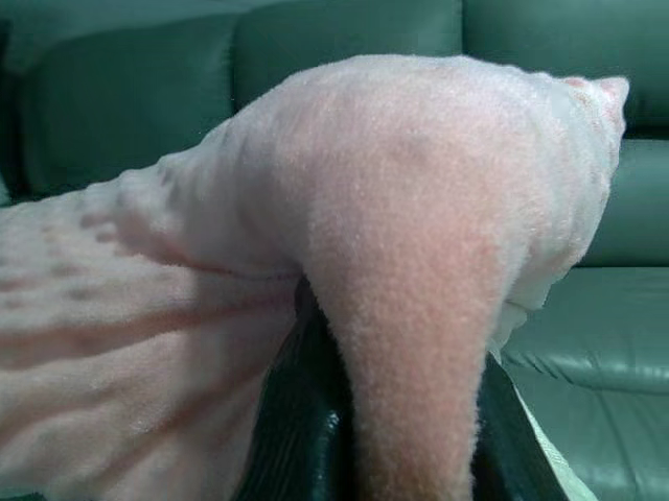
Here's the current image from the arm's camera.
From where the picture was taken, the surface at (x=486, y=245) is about 5.8cm away.
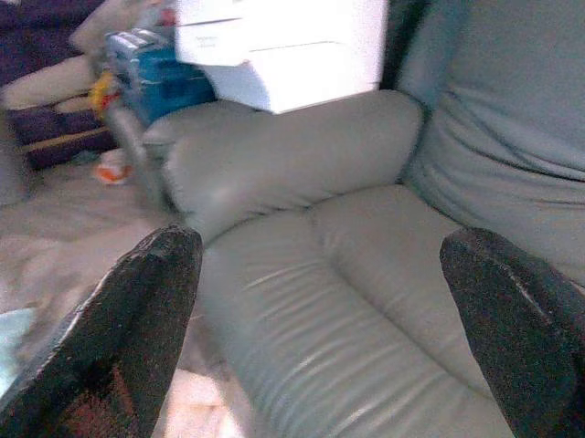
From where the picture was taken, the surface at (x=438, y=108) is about 81.6cm away.
